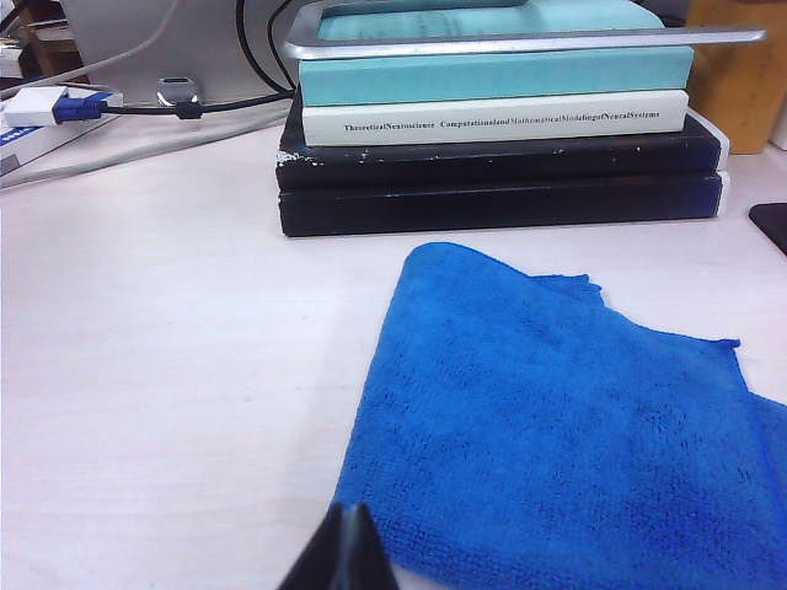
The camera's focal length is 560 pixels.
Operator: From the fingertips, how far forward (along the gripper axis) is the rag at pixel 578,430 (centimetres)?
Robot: 9.9 centimetres
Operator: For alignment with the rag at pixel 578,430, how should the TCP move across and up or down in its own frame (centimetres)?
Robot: 7.7 centimetres to the right, then 7.9 centimetres down
